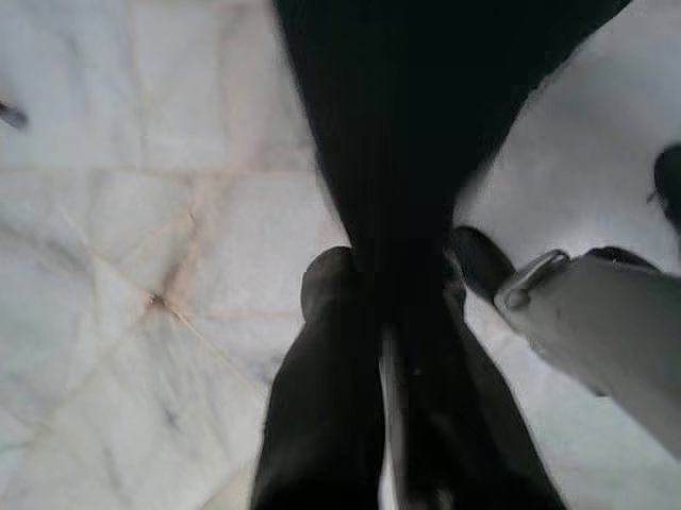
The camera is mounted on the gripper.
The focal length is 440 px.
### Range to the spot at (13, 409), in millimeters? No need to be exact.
850 millimeters.

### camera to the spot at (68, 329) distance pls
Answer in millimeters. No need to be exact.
793 millimeters.

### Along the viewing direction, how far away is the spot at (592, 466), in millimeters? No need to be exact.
654 millimeters.

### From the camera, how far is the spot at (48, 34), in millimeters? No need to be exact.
743 millimeters.

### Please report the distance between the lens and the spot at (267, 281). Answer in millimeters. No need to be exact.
715 millimeters.

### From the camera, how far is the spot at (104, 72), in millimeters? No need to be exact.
722 millimeters.

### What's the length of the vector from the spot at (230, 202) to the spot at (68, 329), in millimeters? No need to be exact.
402 millimeters.

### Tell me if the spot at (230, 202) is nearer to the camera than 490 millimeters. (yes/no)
No.

